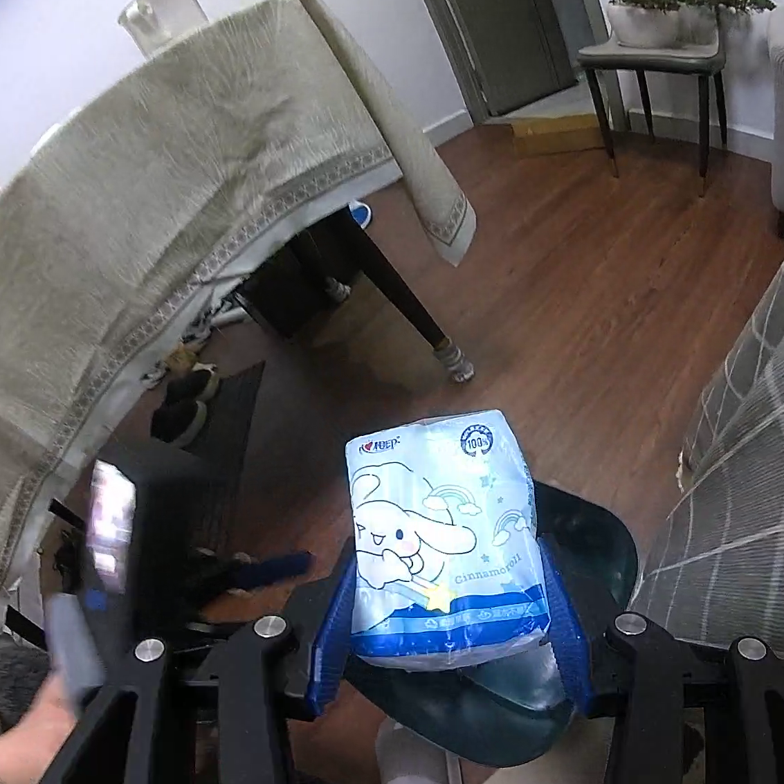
What's the minimum gripper opening that fits around the light blue tissue pack? A rough figure will do.
roughly 49 mm
i need the depth for the light blue tissue pack
A rough figure will do.
roughly 100 mm
If I'm looking through this camera, how far away is the beige cloth at pixel (217, 146)? A rough figure will do.
roughly 305 mm
In the actual world, the beige cloth at pixel (217, 146) is how far from the light blue tissue pack at pixel (448, 593)? A rough figure will do.
roughly 450 mm
